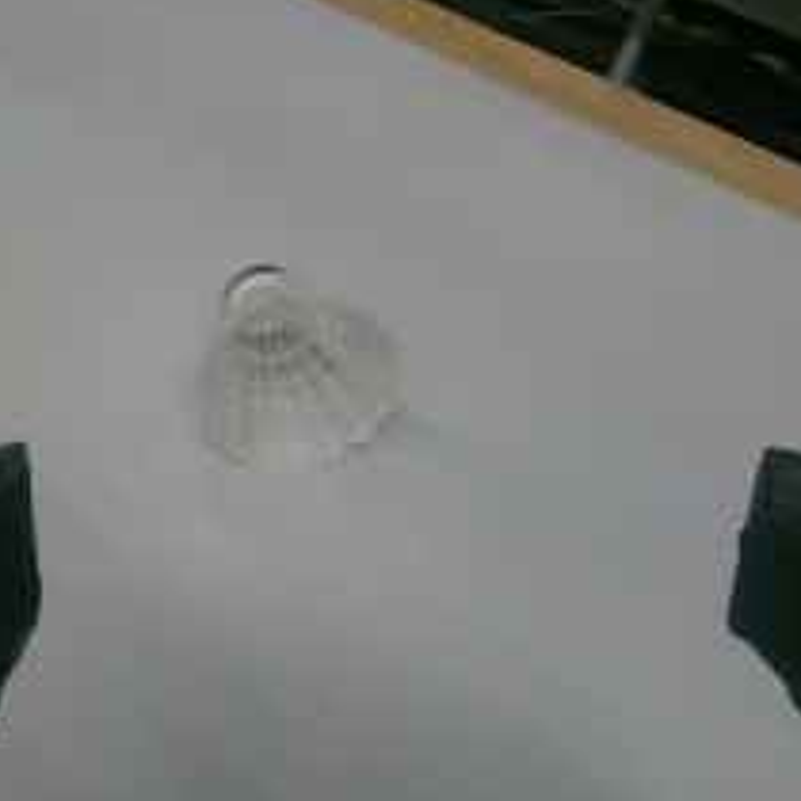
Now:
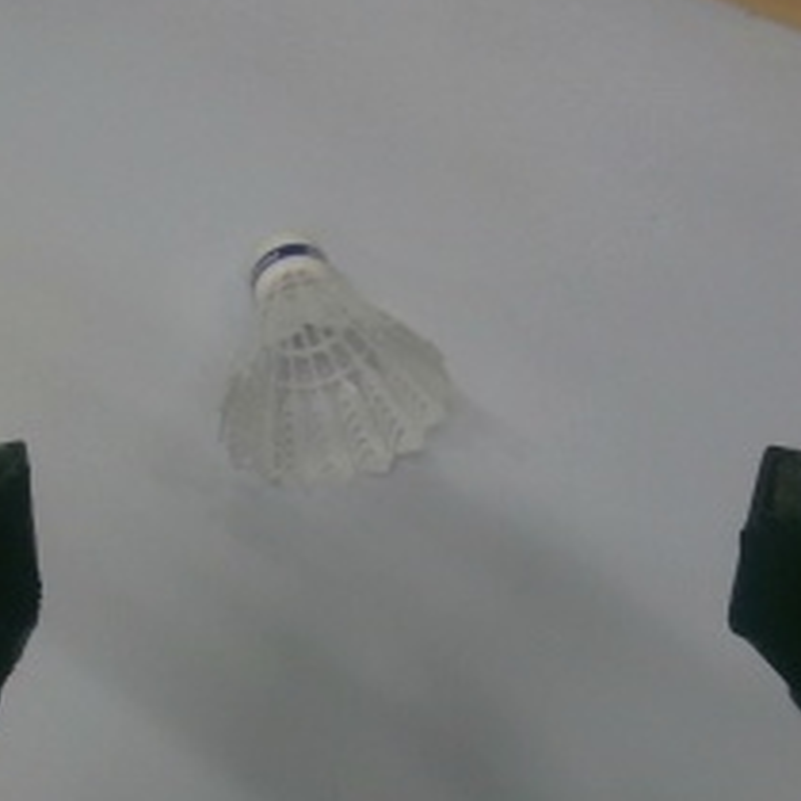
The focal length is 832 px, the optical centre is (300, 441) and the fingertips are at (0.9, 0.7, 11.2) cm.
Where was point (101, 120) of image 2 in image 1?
[91, 165]
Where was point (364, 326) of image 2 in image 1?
[322, 336]
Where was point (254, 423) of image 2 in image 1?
[221, 416]
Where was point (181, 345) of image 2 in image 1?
[157, 350]
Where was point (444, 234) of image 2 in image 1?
[391, 274]
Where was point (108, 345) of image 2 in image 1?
[92, 346]
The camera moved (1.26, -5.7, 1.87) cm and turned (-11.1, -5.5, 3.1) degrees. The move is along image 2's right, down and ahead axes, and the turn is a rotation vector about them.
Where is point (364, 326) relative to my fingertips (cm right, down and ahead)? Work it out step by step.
In image 1: (322, 336)
Lens distortion: small
Corrected for the turn = (322, 336) rotated by (11.1, 5.5, -3.1) degrees = (395, 161)
Disparity in y = 161 - 326 = -165 px
Pixels from centre = 161 - 441 = -280 px
Depth = (focal length * move down - pixels from centre * move ahead) / disparity = (832 * (-5.7) - (-280) * 1.87) / (-165) = (-4742.4 - (-523.6)) / (-165) = -4218.8 / (-165) = 25.6 cm
Right of the camera = (x - centre x) * depth / focal length = (364 - 300) * 25.6 / 832 = 2.0 cm
Down from the camera = (y - centre y) * depth / focal length = (326 - 441) * 25.6 / 832 = -3.5 cm
Offset = (right, down, depth) - fingertips = (2.0, -3.5, 25.6) - (0.9, 0.7, 11.2) = (1.1, -4.2, 14.4) cm
Between the fingers? no
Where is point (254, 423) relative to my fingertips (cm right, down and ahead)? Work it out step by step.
In image 1: (221, 416)
Lens distortion: small
Corrected for the turn = (221, 416) rotated by (11.1, 5.5, -3.1) degrees = (295, 254)
Disparity in y = 254 - 423 = -169 px
Pixels from centre = 254 - 441 = -187 px
Depth = (focal length * move down - pixels from centre * move ahead) / disparity = (832 * (-5.7) - (-187) * 1.87) / (-169) = (-4742.4 - (-349.69)) / (-169) = -4392.71 / (-169) = 26.0 cm
Right of the camera = (x - centre x) * depth / focal length = (254 - 300) * 26.0 / 832 = -1.4 cm
Down from the camera = (y - centre y) * depth / focal length = (423 - 441) * 26.0 / 832 = -0.6 cm
Offset = (right, down, depth) - fingertips = (-1.4, -0.6, 26.0) - (0.9, 0.7, 11.2) = (-2.3, -1.3, 14.8) cm
Between the fingers? no
